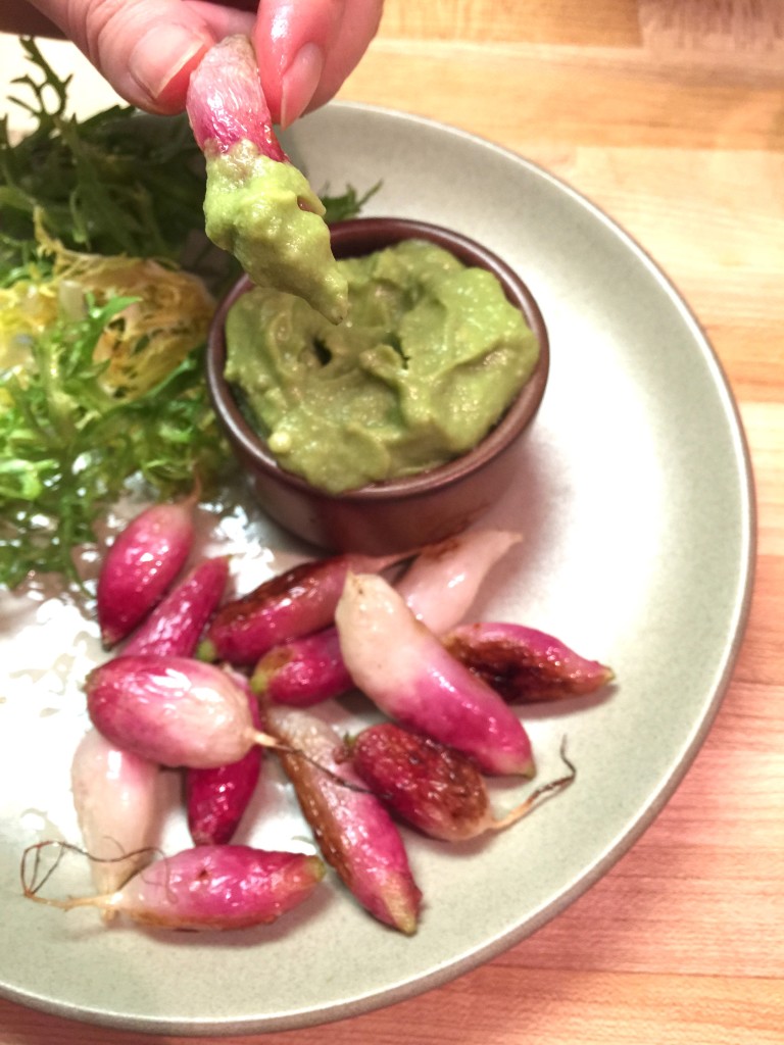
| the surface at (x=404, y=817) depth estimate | 0.31 metres |
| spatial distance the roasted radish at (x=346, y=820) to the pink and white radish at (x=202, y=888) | 0.03 metres |
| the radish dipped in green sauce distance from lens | 0.27 metres |
